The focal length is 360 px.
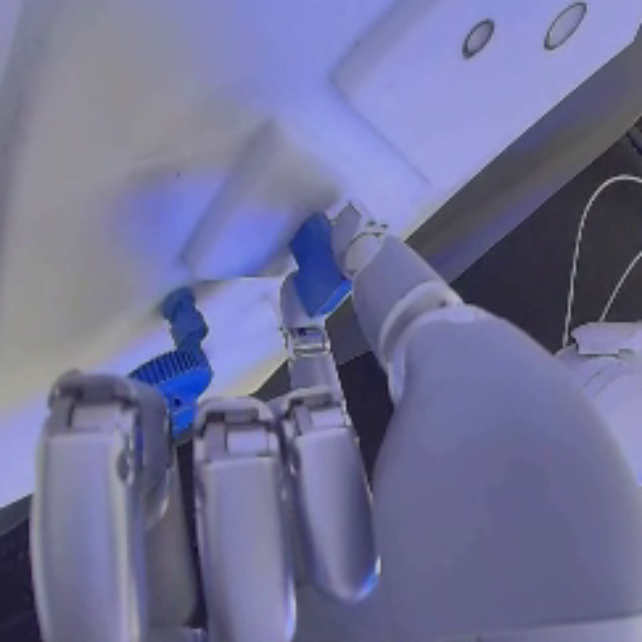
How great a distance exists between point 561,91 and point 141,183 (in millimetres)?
213

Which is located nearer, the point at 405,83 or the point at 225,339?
the point at 405,83

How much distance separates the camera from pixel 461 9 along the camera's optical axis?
0.081 m

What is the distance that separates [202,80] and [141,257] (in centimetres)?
5.1

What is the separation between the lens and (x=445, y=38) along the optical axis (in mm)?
88

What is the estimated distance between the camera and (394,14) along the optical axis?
81 mm

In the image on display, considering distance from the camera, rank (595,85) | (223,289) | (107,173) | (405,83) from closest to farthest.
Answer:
(107,173)
(405,83)
(223,289)
(595,85)

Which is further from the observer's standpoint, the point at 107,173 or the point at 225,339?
the point at 225,339

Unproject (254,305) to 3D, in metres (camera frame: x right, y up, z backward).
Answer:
(-0.035, 0.007, -0.192)

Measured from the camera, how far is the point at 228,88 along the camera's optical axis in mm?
78

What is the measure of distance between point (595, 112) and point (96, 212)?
0.363m

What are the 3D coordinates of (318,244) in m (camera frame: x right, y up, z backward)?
(-0.001, 0.022, -0.127)

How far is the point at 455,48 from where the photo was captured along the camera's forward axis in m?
0.093

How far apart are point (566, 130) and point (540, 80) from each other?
0.151 meters

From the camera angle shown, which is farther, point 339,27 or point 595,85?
point 595,85

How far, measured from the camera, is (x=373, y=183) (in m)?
0.146

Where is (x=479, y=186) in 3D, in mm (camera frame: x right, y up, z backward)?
(118, 85, -247)

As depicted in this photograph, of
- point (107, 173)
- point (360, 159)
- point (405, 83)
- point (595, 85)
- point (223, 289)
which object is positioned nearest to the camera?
point (107, 173)

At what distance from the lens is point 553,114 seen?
0.195 meters

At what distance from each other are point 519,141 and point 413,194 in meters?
0.101

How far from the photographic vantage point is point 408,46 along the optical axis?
0.280 ft

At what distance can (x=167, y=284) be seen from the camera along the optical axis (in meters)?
0.126

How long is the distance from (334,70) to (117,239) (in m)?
0.069
